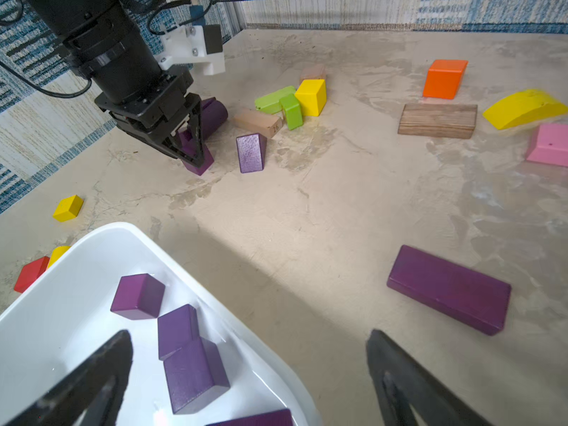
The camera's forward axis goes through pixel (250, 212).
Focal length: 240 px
Q: In millimetres, what are the coordinates of the purple bar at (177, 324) in a camera-aligned frame (x forward, y left, z up) whose origin is the gripper's fingertip point?
A: (97, 59, -34)
